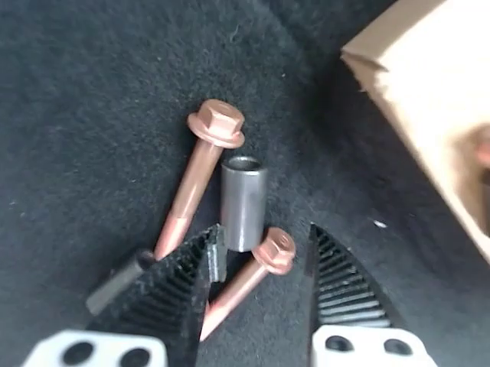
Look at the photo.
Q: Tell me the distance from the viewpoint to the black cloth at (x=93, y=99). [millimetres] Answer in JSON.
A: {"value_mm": 138}
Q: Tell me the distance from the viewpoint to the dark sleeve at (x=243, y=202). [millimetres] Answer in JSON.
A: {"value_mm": 139}
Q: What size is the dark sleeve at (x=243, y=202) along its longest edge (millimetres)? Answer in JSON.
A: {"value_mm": 40}
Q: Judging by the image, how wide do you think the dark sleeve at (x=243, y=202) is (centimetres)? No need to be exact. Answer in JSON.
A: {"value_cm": 2}
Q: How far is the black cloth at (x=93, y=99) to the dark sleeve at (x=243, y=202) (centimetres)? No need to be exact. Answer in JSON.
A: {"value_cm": 7}
